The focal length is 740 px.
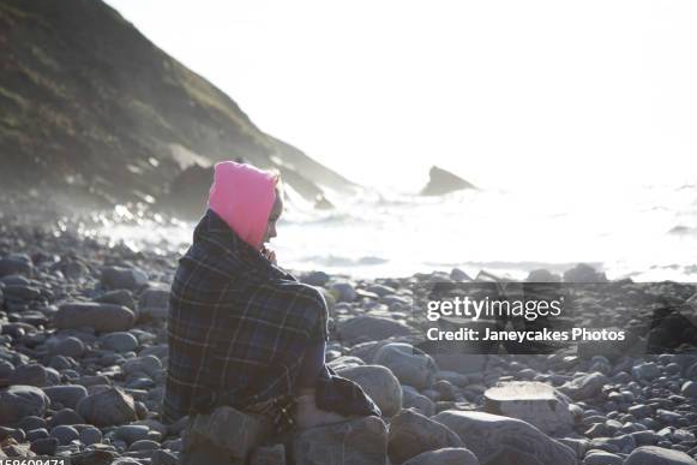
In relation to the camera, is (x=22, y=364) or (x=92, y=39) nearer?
(x=22, y=364)

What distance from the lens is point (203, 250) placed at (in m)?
3.38

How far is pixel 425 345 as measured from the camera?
19.9ft

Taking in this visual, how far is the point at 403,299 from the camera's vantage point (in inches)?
342

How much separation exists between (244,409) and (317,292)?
0.63 meters

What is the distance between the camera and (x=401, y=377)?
503 cm

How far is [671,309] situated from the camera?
6519mm

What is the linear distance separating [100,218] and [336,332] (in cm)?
2103

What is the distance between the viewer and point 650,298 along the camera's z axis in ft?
24.5

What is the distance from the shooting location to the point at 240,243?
338cm

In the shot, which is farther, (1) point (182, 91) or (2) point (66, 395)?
(1) point (182, 91)

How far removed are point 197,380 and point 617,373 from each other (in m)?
3.33

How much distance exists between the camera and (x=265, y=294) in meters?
3.31

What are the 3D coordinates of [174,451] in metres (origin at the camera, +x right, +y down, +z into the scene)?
(-0.93, 1.16, 3.92)

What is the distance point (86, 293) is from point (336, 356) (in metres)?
3.96

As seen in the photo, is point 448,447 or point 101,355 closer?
point 448,447

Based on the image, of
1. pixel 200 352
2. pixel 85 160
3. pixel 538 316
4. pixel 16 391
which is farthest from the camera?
pixel 85 160

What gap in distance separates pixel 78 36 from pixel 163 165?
16.5 m

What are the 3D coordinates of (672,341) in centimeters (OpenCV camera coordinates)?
(258, 87, 586)

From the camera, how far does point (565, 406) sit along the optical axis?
4251 mm

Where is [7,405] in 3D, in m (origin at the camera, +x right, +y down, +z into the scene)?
(-2.02, 1.02, 4.35)

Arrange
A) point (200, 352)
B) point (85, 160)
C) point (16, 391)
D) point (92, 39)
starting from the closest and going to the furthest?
point (200, 352)
point (16, 391)
point (85, 160)
point (92, 39)

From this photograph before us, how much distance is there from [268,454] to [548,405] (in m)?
1.75
